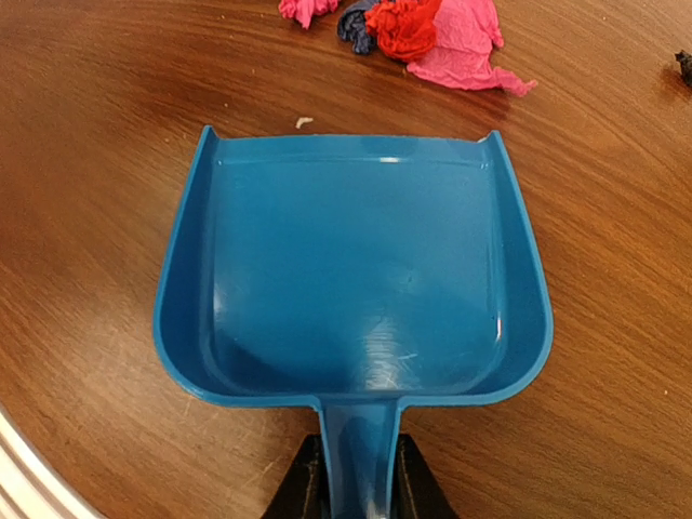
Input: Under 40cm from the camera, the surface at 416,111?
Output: Yes.
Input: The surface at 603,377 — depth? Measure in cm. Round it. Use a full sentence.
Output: The surface at 603,377 is at a depth of 12cm.
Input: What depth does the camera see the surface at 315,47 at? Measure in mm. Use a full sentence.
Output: Looking through the camera, the surface at 315,47 is about 166mm away.
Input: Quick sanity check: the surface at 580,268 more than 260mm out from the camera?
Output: No.
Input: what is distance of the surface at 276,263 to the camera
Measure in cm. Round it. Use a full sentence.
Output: The depth of the surface at 276,263 is 13cm.
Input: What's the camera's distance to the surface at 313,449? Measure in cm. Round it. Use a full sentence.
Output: From the viewpoint of this photo, the surface at 313,449 is 8cm away.
